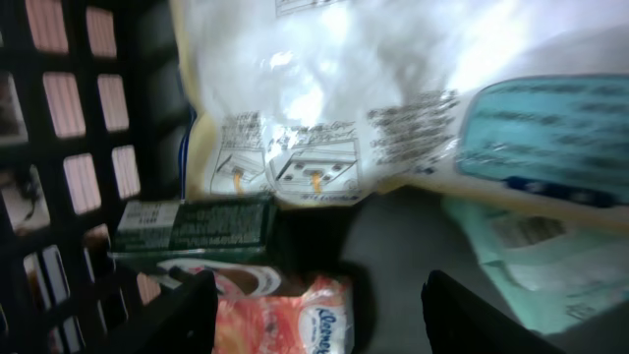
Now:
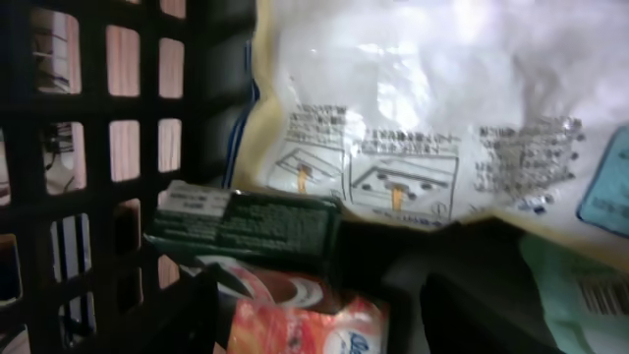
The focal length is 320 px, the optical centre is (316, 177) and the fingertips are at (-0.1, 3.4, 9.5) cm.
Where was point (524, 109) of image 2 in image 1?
[401, 89]
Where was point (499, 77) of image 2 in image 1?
[372, 67]
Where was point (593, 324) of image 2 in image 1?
[512, 259]
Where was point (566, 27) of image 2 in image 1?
[417, 17]
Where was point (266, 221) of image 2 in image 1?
[212, 222]
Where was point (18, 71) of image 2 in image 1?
out of view
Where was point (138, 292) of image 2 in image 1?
[123, 310]
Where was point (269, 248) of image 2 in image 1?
[215, 244]
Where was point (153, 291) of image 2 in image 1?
[137, 307]
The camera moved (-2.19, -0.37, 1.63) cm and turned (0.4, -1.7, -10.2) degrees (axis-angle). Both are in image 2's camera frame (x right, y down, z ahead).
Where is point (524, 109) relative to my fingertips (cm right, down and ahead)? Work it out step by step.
Match in image 1: (401, 89)
Lens distortion: small
Without the rotation = (401, 89) rotated by (-0.4, 1.7, 10.2) degrees = (425, 108)
Shift in x = 425 - 524 = -99 px
Pixels from centre = 425 - 316 = 109 px
Depth = (focal length * move right - pixels from centre * move ahead) / shift = (320 * (-2.19) - 109 * 1.63) / (-99) = (-700.8 - 177.67) / (-99) = -878.47 / (-99) = 8.9 cm
Right of the camera = (x - centre x) * depth / focal length = (524 - 316) * 8.9 / 320 = 5.8 cm
Down from the camera = (y - centre y) * depth / focal length = (109 - 177) * 8.9 / 320 = -1.9 cm
From the fingertips = (right, down, depth) - fingertips = (5.8, -1.9, 8.9) - (-0.1, 3.4, 9.5) = (5.9, -5.3, -0.6) cm
Between the fingers? no
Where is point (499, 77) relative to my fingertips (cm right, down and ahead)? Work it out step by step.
Match in image 1: (372, 67)
Lens distortion: small
Without the rotation = (372, 67) rotated by (-0.4, 1.7, 10.2) degrees = (400, 81)
Shift in x = 400 - 499 = -99 px
Pixels from centre = 400 - 316 = 84 px
Depth = (focal length * move right - pixels from centre * move ahead) / shift = (320 * (-2.19) - 84 * 1.63) / (-99) = (-700.8 - 136.92) / (-99) = -837.72 / (-99) = 8.5 cm
Right of the camera = (x - centre x) * depth / focal length = (499 - 316) * 8.5 / 320 = 4.9 cm
Down from the camera = (y - centre y) * depth / focal length = (77 - 177) * 8.5 / 320 = -2.7 cm
From the fingertips = (right, down, depth) - fingertips = (4.9, -2.7, 8.5) - (-0.1, 3.4, 9.5) = (5.0, -6.1, -1.0) cm
Between the fingers? no
